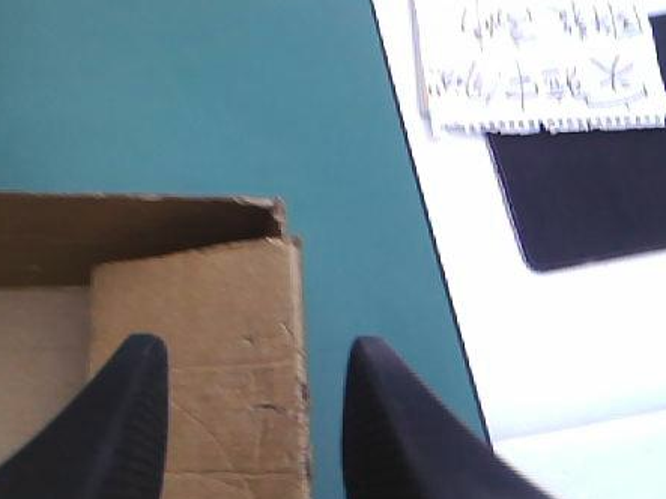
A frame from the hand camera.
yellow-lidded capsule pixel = Not found
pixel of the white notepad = <535, 48>
